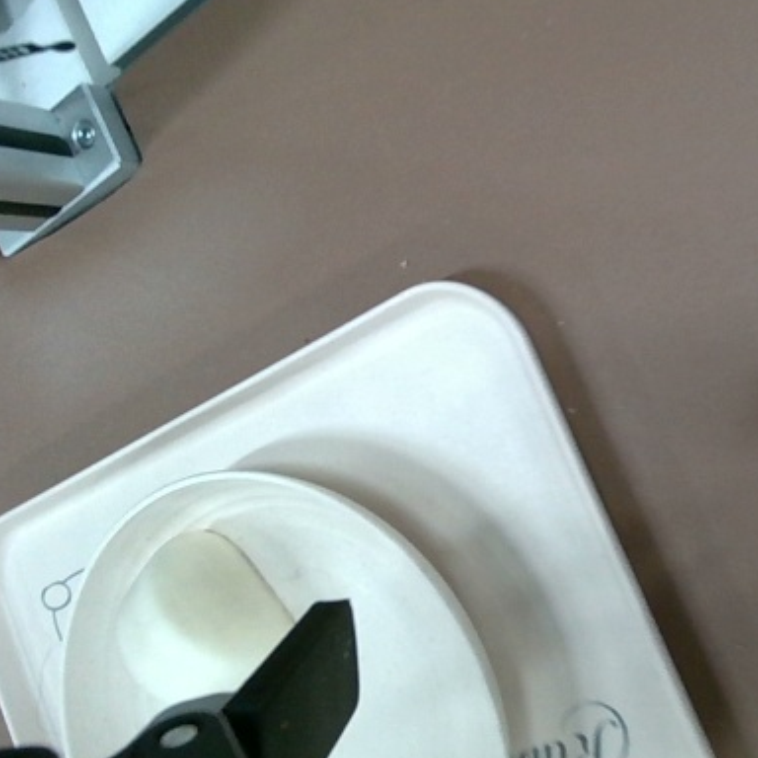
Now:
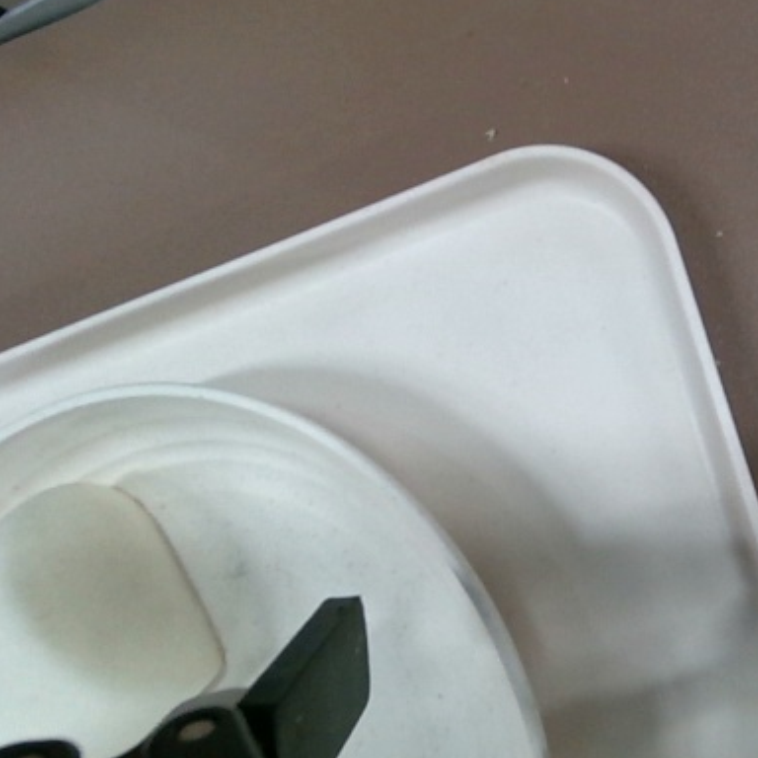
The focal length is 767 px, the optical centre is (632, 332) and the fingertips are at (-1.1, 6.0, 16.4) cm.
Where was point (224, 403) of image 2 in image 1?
[255, 479]
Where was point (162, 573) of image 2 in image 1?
[250, 582]
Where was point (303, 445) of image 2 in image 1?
[316, 496]
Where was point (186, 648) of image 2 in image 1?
[274, 627]
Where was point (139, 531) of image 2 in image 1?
[229, 558]
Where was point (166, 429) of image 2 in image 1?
[231, 492]
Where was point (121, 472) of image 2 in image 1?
[211, 520]
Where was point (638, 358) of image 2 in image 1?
[520, 414]
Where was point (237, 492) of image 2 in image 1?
[285, 525]
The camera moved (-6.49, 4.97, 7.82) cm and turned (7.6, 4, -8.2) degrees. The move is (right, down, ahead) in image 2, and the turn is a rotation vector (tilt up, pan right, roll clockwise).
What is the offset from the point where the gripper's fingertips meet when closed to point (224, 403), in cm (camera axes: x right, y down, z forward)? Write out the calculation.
Match in image 1: (255, 479)
Lens distortion: small
Without the rotation = (255, 479) rotated by (-7.6, -4, 8.2) degrees = (147, 531)
Disparity in y = 531 − 403 = 128 px
Pixels from centre = 531 − 332 = 199 px
Depth = (focal length × move down − pixels from centre × move ahead) ÷ disparity = (767 × 4.97 − 199 × 7.82) ÷ 128 = (3811.99 − 1556.18) ÷ 128 = 2255.81 ÷ 128 = 17.6 cm
Right of the camera = (x − centre x) × depth ÷ focal length = (224 − 632) × 17.6 ÷ 767 = -9.4 cm
Down from the camera = (y − centre y) × depth ÷ focal length = (403 − 332) × 17.6 ÷ 767 = 1.6 cm
From the fingertips = (right, down, depth) − fingertips = (-9.4, 1.6, 17.6) − (-1.1, 6.0, 16.4) = (-8.3, -4.4, 1.2) cm
Between the fingers? no
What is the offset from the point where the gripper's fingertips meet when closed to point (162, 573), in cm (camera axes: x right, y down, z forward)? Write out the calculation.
Match in image 1: (250, 582)
Lens distortion: small
Without the rotation = (250, 582) rotated by (-7.6, -4, 8.2) degrees = (116, 645)
Disparity in y = 645 − 573 = 72 px
Pixels from centre = 645 − 332 = 313 px
Depth = (focal length × move down − pixels from centre × move ahead) ÷ disparity = (767 × 4.97 − 313 × 7.82) ÷ 72 = (3811.99 − 2447.66) ÷ 72 = 1364.33 ÷ 72 = 18.9 cm
Right of the camera = (x − centre x) × depth ÷ focal length = (162 − 632) × 18.9 ÷ 767 = -11.6 cm
Down from the camera = (y − centre y) × depth ÷ focal length = (573 − 332) × 18.9 ÷ 767 = 5.9 cm
From the fingertips = (right, down, depth) − fingertips = (-11.6, 5.9, 18.9) − (-1.1, 6.0, 16.4) = (-10.5, -0.1, 2.5) cm
Between the fingers? no
